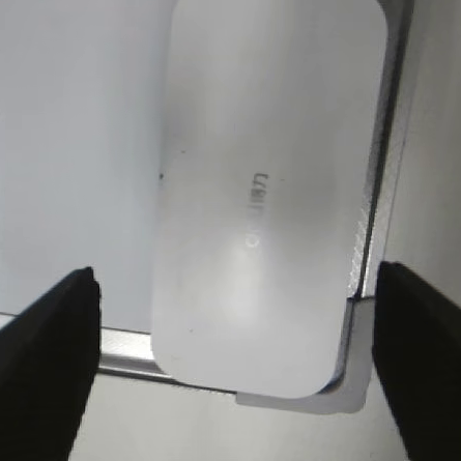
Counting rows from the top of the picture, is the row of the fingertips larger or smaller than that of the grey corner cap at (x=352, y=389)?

Smaller.

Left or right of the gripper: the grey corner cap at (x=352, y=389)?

right

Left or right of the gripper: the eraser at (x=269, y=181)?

right

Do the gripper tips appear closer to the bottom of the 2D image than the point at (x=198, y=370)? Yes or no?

No.

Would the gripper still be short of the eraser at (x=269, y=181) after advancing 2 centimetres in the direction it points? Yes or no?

Yes.

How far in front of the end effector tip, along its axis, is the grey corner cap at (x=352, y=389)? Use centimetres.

4.1

